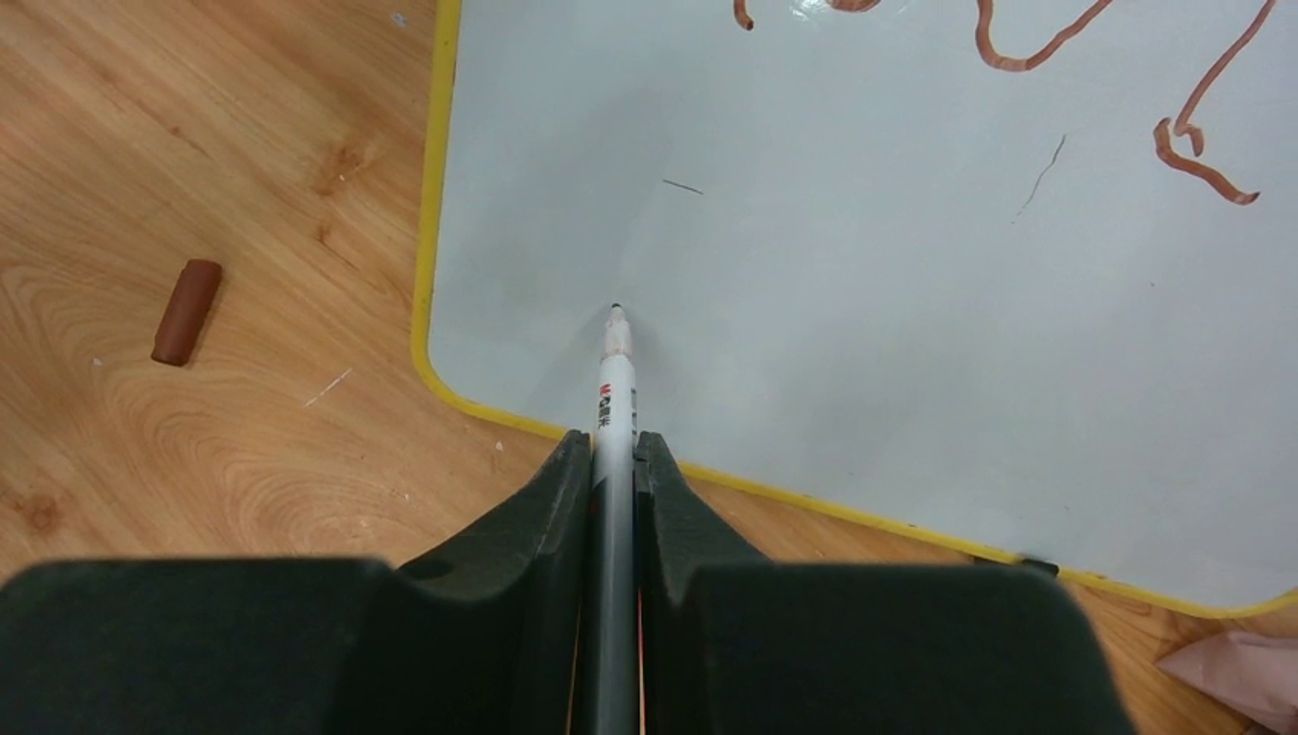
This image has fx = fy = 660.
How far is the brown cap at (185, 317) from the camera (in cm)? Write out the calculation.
Real span ≈ 4.2 cm
Opposite edges: (167, 363), (208, 260)
Span in pixels = √((208 − 167)² + (363 − 260)²) = 111 px
Depth = focal length × real span ÷ span in pixels = 660 × 4.2 ÷ 111 = 25.0 cm
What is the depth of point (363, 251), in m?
0.274
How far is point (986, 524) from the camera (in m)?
0.249
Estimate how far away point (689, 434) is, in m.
0.240
